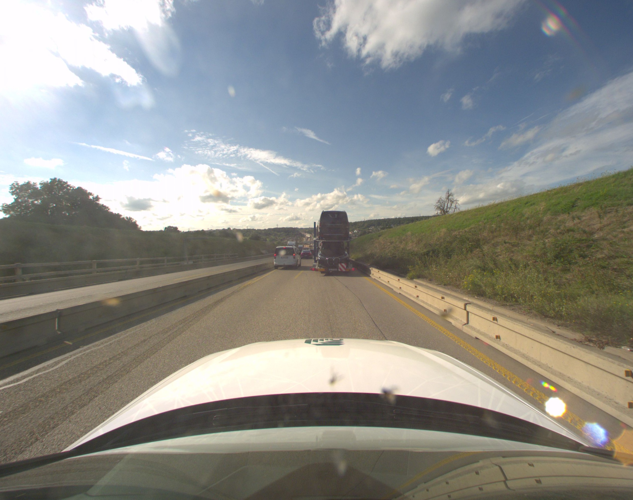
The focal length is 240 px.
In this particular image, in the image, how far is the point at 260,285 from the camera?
10077mm

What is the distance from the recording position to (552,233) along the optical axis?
435 inches

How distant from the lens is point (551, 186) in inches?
783

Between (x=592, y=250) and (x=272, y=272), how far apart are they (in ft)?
50.8

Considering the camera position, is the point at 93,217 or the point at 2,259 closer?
the point at 2,259

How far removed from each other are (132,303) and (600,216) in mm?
17327

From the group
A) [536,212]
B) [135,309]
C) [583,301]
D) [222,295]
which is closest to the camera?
[583,301]

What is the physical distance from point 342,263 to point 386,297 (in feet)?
19.7

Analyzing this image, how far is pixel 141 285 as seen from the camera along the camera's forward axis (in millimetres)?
10559

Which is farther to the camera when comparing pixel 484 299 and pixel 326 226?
pixel 326 226

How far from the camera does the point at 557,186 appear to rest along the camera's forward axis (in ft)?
63.9

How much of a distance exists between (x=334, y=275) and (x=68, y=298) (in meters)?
10.9

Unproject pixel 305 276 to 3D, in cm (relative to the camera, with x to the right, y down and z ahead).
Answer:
(-85, 155, 1341)

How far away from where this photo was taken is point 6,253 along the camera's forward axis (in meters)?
34.4

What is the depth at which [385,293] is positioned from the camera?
7.91m

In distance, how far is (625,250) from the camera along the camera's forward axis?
7.93m

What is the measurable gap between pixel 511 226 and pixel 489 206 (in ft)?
38.2

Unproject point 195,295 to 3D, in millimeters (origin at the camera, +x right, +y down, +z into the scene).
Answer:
(-4295, 1570, 8096)

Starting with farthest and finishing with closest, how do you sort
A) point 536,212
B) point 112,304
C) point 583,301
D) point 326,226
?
point 536,212 → point 326,226 → point 112,304 → point 583,301

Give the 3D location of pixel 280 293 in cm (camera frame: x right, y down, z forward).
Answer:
(-141, 153, 823)

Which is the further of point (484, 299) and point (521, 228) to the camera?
point (521, 228)

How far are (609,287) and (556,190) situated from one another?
1743cm

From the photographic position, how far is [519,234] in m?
14.2
